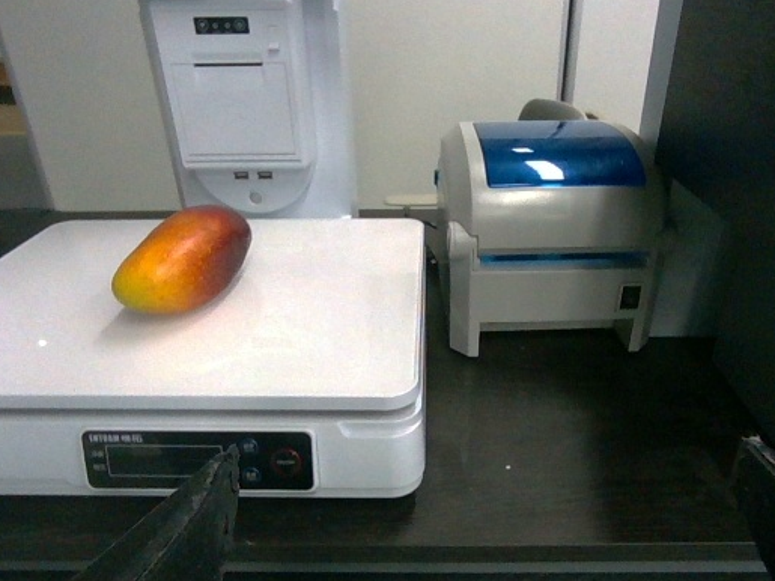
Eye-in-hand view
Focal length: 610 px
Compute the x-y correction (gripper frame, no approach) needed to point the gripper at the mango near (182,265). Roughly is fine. The in-plane displacement from the gripper axis to the mango near (182,265) amounts to 17 centimetres left and 9 centimetres down.
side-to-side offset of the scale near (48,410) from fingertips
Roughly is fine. 22 centimetres left to line up with the scale near (48,410).
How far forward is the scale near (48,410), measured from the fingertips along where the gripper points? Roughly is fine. That'd be 19 centimetres.
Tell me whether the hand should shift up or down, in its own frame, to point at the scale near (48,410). In the gripper's own frame, the vertical direction toward the scale near (48,410) is down.
